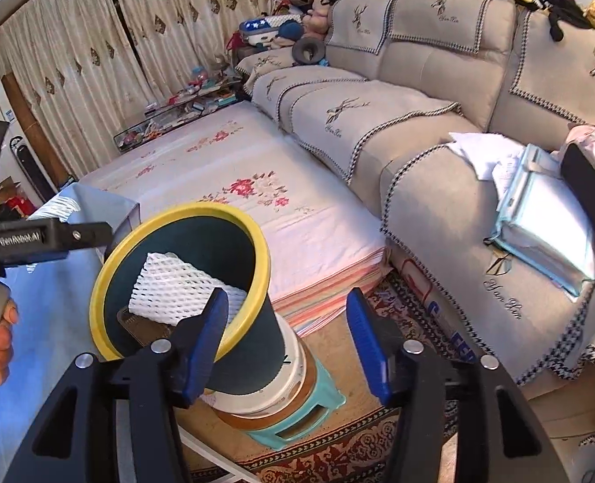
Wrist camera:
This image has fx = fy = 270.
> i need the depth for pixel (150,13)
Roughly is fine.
Somewhere near 157 centimeters.
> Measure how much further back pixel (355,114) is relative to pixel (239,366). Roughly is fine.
Something like 58 centimeters.
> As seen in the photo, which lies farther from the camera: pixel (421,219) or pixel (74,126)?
I'd go with pixel (74,126).
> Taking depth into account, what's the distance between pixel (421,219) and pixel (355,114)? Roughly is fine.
I get 48 centimeters.
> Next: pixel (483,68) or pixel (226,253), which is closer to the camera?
Pixel (226,253) sits closer.
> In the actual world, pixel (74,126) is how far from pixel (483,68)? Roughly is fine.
Looks like 321 centimeters.
